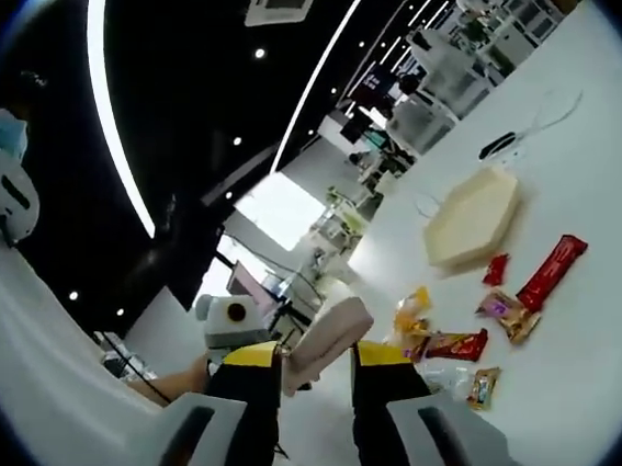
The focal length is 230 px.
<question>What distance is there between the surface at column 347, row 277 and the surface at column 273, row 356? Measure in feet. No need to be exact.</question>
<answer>2</answer>
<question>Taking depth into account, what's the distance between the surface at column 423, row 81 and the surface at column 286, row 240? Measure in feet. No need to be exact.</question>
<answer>14</answer>
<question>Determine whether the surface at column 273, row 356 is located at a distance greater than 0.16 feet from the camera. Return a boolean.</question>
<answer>true</answer>
